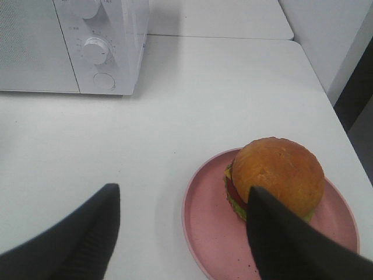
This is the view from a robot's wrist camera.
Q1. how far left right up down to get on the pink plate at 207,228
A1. 1.1 in to the right and 6.2 in down to line up with the pink plate at 207,228.

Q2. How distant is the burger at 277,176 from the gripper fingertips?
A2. Around 7.6 in to the burger at 277,176.

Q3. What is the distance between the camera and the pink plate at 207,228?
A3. The depth is 13.4 in.

